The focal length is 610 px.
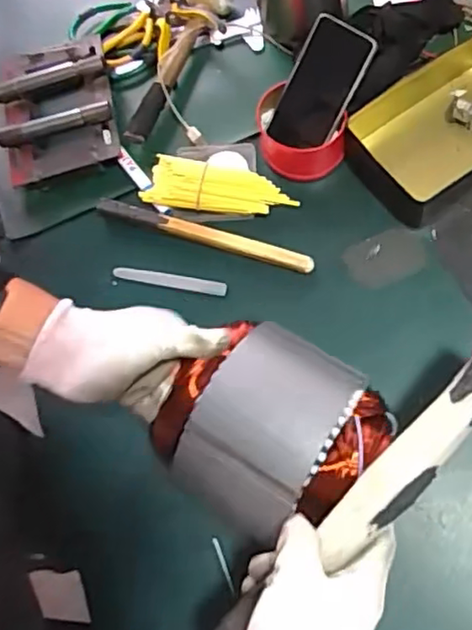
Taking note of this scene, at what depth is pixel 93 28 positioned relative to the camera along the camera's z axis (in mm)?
852

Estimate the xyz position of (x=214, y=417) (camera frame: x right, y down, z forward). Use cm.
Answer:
(-1.2, 7.5, 50.8)

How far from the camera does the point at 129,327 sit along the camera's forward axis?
0.504m

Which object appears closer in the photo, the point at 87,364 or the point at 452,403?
the point at 452,403

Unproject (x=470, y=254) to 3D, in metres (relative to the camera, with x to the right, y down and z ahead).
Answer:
(0.266, -0.070, 0.659)

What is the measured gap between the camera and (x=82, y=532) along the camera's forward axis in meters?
0.713

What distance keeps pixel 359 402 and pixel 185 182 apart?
34.2 centimetres

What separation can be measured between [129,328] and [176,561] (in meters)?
0.276

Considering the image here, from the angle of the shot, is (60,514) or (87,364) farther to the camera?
(60,514)

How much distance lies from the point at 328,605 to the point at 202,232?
1.359ft

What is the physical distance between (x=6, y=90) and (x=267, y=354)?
517 mm

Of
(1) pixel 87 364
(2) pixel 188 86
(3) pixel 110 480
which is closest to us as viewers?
(1) pixel 87 364

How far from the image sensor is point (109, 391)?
0.518 meters

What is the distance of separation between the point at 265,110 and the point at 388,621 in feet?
1.783

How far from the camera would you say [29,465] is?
0.734 metres

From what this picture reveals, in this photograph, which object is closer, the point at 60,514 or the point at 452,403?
the point at 452,403

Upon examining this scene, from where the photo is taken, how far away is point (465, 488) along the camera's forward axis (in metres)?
0.588

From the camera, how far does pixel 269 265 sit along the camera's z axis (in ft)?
2.284

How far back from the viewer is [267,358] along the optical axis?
52.4 centimetres

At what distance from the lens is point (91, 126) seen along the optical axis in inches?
30.15

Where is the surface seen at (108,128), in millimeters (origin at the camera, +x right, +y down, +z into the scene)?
(-155, -238, 767)

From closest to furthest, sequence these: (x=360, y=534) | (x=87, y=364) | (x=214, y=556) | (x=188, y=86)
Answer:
(x=360, y=534), (x=87, y=364), (x=214, y=556), (x=188, y=86)

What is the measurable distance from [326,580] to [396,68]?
572mm
